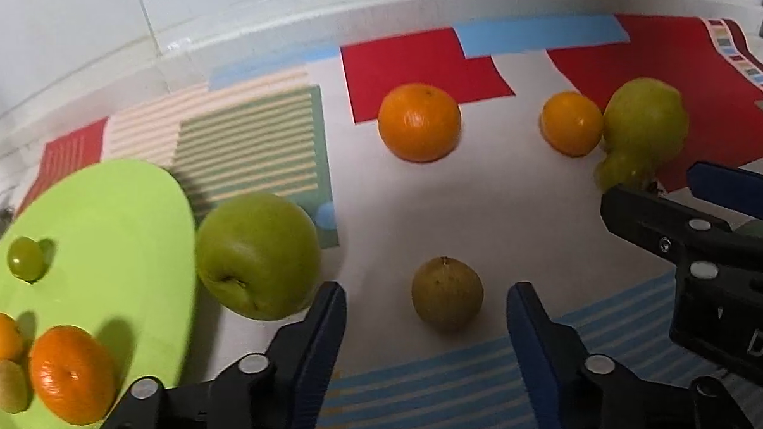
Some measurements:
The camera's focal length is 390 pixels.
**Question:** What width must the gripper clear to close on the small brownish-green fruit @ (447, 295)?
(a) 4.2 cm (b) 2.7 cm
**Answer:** (b)

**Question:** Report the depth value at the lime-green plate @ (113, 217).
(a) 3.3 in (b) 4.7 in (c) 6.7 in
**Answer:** (c)

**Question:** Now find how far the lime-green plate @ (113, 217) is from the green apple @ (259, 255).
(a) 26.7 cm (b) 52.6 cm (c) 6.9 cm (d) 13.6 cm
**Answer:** (d)

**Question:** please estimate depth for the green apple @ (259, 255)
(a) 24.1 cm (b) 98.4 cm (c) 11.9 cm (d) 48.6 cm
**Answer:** (c)

